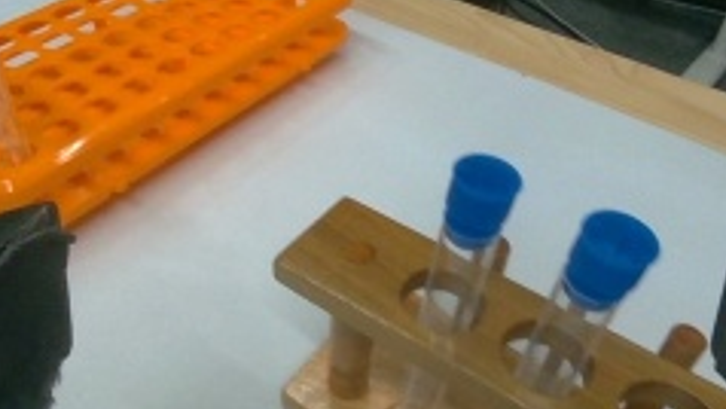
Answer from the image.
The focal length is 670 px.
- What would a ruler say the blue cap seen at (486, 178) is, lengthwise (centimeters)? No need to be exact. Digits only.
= 2
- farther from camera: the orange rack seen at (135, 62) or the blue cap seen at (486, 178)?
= orange rack
